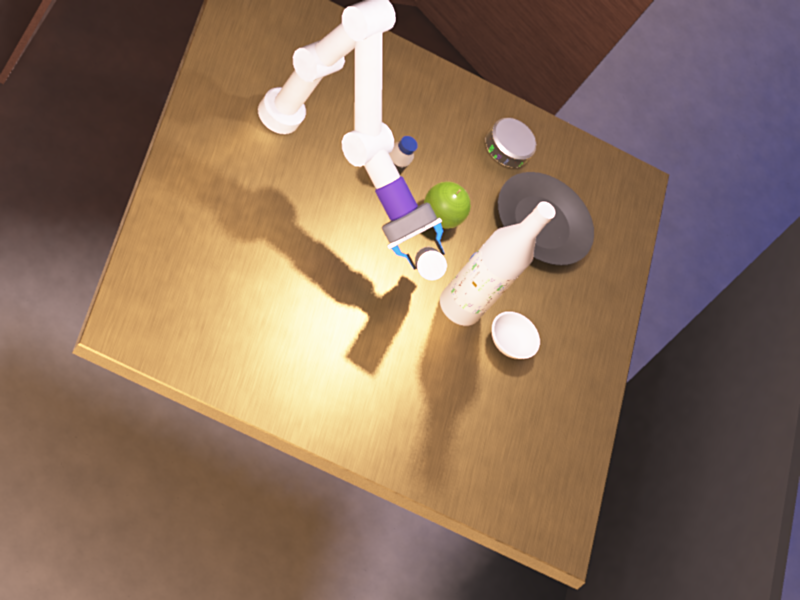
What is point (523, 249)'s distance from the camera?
430.7 centimetres

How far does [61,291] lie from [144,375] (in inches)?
34.53

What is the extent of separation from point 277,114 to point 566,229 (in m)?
0.559

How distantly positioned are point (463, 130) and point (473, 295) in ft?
1.339

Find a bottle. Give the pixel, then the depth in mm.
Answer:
(493, 268), 4339 mm

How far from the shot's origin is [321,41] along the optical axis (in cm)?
435.3

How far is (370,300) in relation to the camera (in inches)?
173.44

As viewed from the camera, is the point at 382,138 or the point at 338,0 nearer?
the point at 382,138

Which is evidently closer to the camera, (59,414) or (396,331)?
(396,331)

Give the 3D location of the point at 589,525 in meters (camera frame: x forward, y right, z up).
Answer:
(4.368, 0.305, -0.363)

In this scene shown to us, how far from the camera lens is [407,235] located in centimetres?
434.8

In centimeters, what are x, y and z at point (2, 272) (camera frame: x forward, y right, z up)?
(493.6, -72.3, 5.0)

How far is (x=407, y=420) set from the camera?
431.3 cm

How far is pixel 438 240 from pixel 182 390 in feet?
1.658

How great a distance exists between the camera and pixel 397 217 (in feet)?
14.248

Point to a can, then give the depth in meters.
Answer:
(510, 142), 4.676 meters

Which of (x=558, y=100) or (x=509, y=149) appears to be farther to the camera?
(x=558, y=100)

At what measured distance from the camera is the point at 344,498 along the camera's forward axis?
5.016 metres

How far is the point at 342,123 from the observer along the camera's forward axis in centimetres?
457.5
